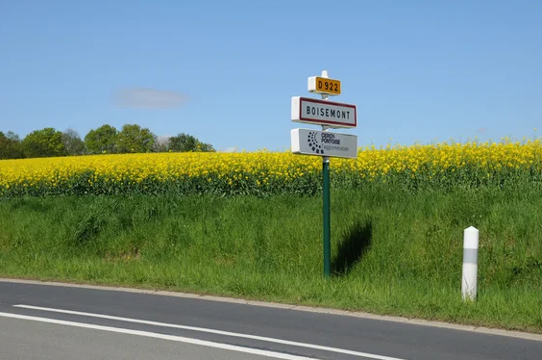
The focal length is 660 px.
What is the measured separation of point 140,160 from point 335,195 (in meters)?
10.1

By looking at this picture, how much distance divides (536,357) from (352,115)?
5.95 metres

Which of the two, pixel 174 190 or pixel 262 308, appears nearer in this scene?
pixel 262 308

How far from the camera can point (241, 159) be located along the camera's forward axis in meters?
19.6

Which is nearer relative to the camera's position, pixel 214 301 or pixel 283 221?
pixel 214 301

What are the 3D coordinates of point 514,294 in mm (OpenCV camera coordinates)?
(3477, 1625, 9392)

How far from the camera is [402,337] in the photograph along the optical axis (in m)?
7.40

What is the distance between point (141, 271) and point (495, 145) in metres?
9.40

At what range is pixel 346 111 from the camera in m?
11.4

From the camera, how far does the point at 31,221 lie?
19.4 m

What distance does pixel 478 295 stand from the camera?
9465mm

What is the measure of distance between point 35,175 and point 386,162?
48.9ft

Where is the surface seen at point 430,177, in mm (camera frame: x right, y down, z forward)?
(3903, -59, 16165)

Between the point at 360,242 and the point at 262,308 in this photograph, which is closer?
the point at 262,308

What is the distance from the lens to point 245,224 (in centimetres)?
1543

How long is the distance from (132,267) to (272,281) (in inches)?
152

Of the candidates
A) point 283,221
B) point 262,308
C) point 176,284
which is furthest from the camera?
point 283,221

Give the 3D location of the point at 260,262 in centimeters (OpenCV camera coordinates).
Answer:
(-21, 170, 1361)

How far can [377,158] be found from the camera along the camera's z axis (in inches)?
691

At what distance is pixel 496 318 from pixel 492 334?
0.62 metres

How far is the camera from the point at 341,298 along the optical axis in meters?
9.69

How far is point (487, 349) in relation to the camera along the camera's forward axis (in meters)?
6.77

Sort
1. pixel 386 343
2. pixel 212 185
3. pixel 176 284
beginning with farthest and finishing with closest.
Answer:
pixel 212 185
pixel 176 284
pixel 386 343
